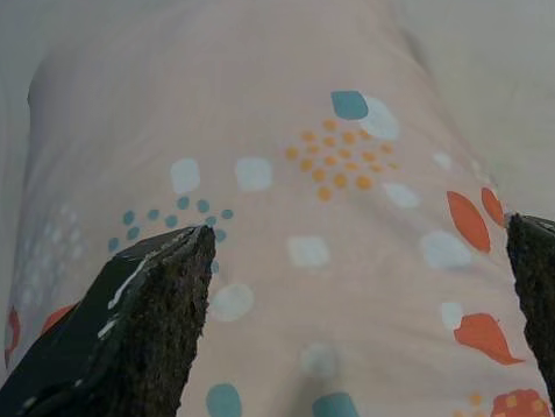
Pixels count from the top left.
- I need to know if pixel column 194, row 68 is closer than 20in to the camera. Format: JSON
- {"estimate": true}
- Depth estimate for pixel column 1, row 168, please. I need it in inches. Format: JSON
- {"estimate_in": 21.4}
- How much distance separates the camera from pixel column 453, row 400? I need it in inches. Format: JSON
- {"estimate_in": 7.1}
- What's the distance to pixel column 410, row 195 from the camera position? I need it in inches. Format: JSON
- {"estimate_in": 9.2}
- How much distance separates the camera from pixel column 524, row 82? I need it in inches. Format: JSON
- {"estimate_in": 19.9}
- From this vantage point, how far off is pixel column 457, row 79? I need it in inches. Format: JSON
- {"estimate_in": 20.3}
